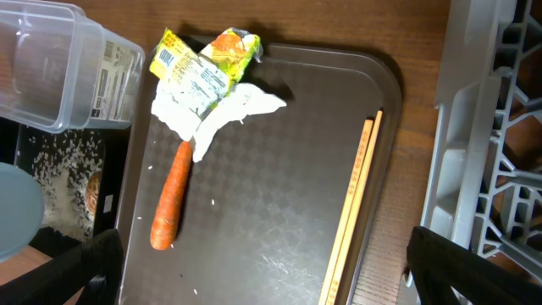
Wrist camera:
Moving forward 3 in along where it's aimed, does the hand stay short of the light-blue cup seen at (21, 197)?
yes
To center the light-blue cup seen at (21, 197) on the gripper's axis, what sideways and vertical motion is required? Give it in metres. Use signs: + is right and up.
-0.254, -0.088
